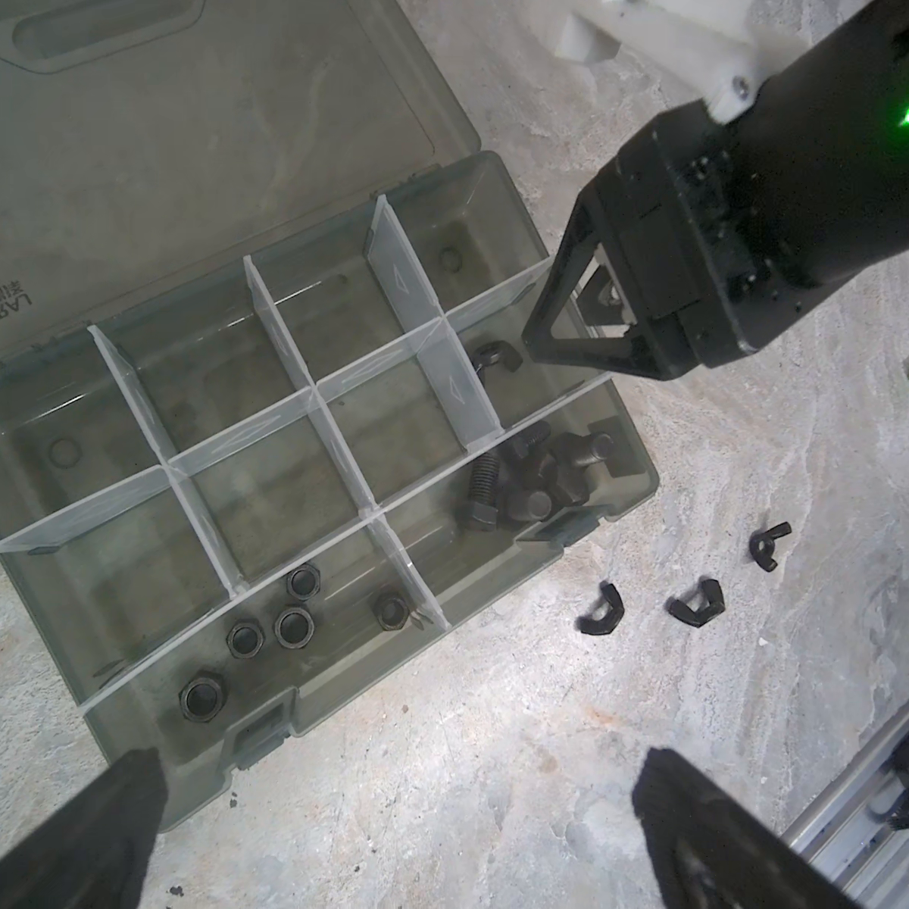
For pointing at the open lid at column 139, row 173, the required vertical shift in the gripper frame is up.
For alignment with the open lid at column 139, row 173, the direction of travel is left.
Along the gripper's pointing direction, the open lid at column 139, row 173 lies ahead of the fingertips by 257mm.
